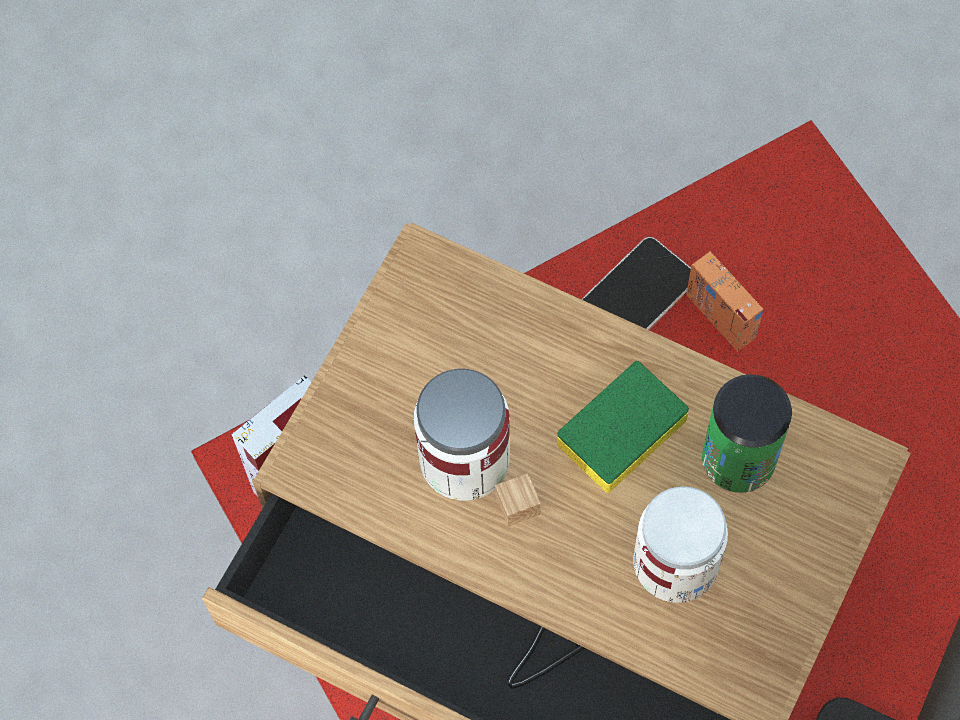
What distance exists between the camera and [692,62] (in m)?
2.998

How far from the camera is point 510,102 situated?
2.977 meters

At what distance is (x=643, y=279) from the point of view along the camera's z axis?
217.0 cm

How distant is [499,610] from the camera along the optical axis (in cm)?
181.8

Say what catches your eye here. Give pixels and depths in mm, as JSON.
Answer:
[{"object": "sponge", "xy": [622, 426], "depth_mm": 1752}, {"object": "box", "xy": [724, 301], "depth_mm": 2084}]

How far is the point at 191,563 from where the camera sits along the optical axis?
2.700 m

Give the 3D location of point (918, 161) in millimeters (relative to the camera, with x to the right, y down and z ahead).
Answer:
(648, -293, 2922)

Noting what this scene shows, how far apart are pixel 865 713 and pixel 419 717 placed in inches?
19.80

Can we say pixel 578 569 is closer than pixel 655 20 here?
Yes

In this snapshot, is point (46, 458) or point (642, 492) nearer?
point (642, 492)

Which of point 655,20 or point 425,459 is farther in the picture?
point 655,20

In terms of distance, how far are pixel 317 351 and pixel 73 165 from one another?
0.484m

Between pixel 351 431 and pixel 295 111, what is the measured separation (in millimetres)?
1279

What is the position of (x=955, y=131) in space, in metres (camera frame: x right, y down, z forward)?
(0.707, -0.340, 2.941)

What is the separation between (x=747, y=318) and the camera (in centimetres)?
207.3

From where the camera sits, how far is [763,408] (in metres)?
1.657

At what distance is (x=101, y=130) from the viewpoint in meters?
2.972

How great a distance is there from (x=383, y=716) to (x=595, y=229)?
1085mm
